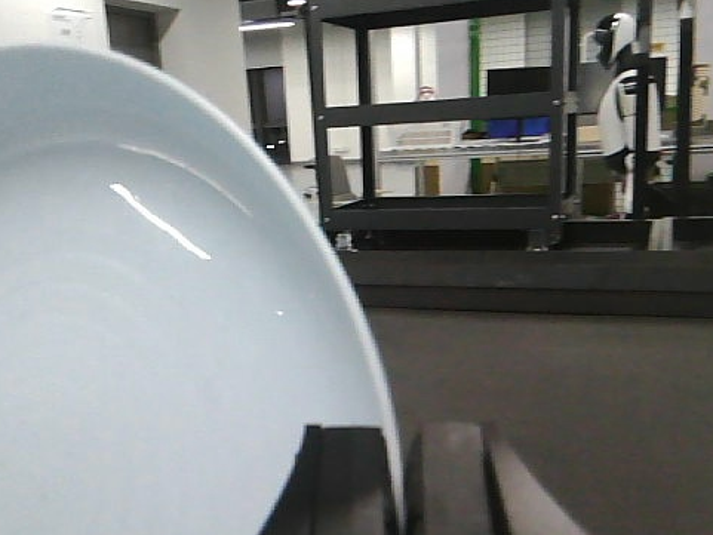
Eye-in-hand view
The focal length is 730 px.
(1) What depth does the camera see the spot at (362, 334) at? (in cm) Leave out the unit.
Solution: 13.8
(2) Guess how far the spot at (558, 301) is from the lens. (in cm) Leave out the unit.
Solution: 104.8
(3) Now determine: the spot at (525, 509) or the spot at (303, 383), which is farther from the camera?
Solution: spot at (303, 383)
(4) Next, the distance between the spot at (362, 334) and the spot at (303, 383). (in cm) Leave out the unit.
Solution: 2.1
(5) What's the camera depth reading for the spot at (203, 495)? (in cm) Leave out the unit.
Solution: 15.4
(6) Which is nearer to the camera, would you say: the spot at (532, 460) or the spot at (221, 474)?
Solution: spot at (221, 474)
